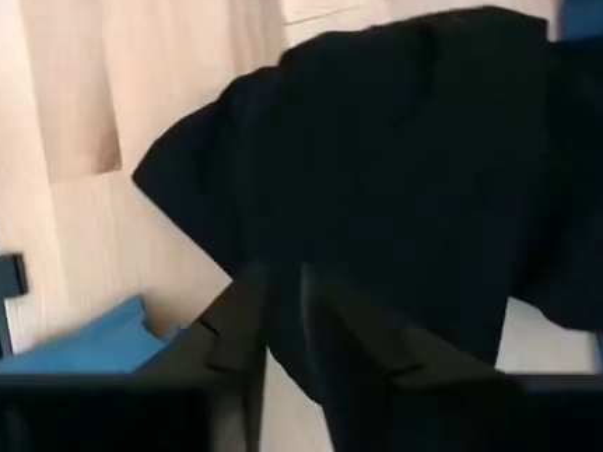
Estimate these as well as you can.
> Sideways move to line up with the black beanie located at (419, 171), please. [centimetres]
Right by 5.2 cm.
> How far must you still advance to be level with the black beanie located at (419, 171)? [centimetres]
About 5.3 cm.
